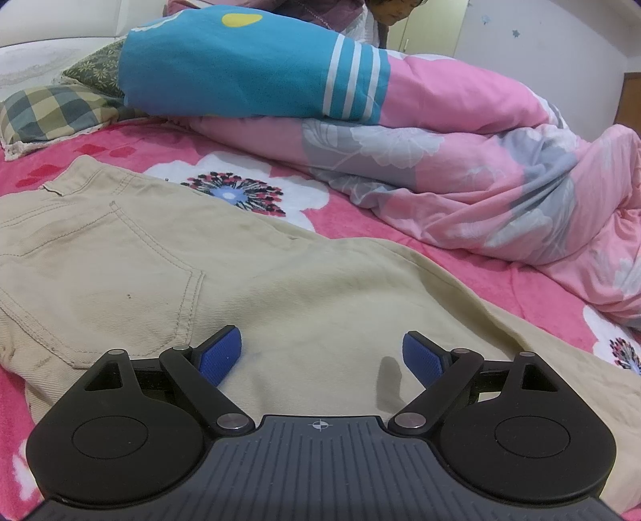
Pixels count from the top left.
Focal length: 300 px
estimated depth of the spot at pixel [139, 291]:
144mm
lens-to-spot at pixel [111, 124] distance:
421mm
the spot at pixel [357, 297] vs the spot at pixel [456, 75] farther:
the spot at pixel [456, 75]
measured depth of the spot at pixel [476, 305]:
197mm
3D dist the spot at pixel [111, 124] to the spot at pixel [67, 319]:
497mm
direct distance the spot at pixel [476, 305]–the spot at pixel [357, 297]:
89mm
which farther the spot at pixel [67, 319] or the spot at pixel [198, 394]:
the spot at pixel [67, 319]
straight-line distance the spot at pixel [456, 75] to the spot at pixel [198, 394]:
461mm
